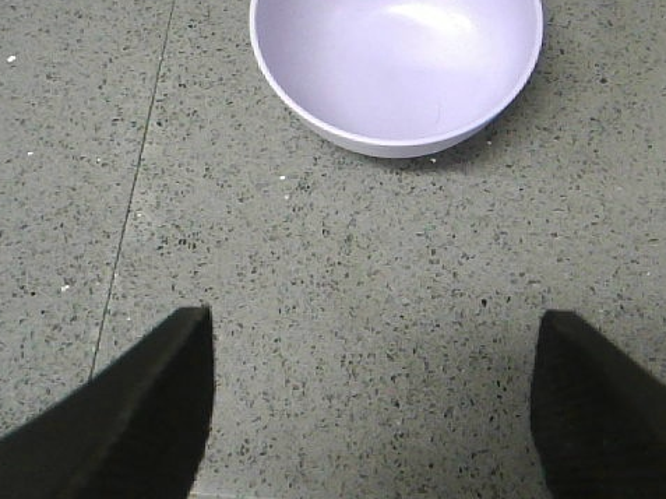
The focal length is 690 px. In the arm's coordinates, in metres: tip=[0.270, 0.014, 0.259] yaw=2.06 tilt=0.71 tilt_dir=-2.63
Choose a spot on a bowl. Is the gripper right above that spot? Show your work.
Bowl: pixel (397, 20)
Where the gripper would land: (378, 401)
Error right in the image ≈ 0.008 m
Error up in the image ≈ 0.191 m
Image right, in the arm's axes = (cos(yaw), sin(yaw)) = (cos(2.06), sin(2.06)) = (-0.470, 0.883)
Image up, in the arm's axes = (-sin(yaw), cos(yaw)) = (-0.883, -0.470)
Move = error right × image right + error up × image up = 0.008 × (-0.470, 0.883) + 0.191 × (-0.883, -0.470) = (-0.172, -0.083) m
Target = tip + move = (0.270, 0.014) + (-0.172, -0.083) = (0.098, -0.069) m
Distance to move = √((-0.172)² + (-0.083)²) = 0.191 m
Lined up (within 0.02 m)? 0.191 ≥ 0.02, so no
